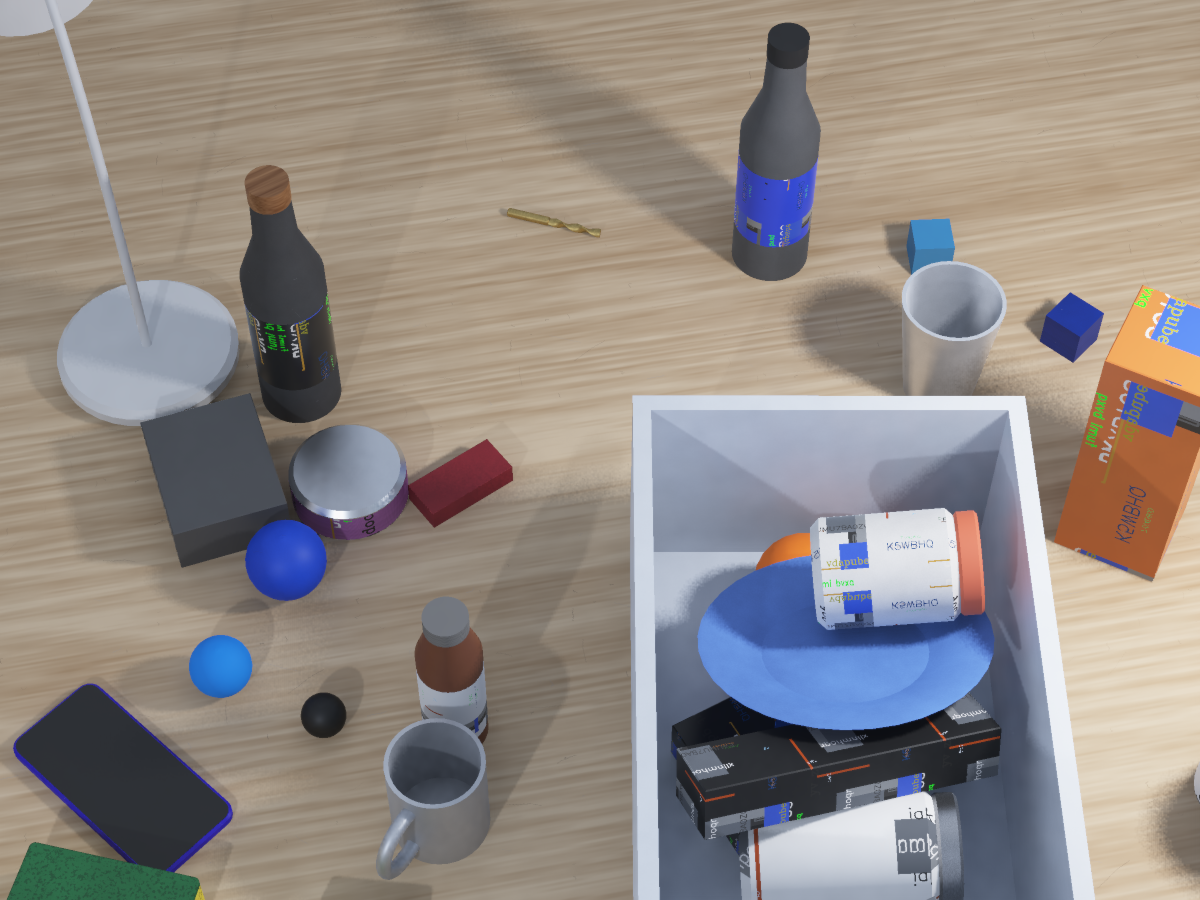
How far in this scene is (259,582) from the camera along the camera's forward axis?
1606mm

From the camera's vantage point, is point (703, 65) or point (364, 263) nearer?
point (364, 263)

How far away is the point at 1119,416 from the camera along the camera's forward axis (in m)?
1.533

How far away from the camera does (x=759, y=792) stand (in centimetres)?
138.1

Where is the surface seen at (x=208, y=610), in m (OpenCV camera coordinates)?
(-0.276, 0.113, 1.633)

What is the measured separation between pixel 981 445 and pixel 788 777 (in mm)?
301

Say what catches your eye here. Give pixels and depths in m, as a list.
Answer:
- box [214,477]: 1.649 m
- mug [434,777]: 1.549 m

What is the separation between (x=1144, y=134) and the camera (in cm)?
191.2

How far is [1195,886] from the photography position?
1507mm

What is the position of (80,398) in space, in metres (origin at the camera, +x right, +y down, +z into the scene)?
(-0.388, -0.038, 1.727)

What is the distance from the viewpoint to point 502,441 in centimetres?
172.2

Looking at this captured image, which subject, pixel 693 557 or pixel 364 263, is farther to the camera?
pixel 364 263

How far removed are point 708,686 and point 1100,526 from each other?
0.986ft

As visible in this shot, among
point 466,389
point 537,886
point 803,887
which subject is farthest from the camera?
point 466,389

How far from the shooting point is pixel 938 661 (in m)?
1.468

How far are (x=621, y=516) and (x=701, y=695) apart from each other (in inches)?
6.35

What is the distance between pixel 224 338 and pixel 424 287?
163 mm

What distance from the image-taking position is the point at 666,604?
1633 mm
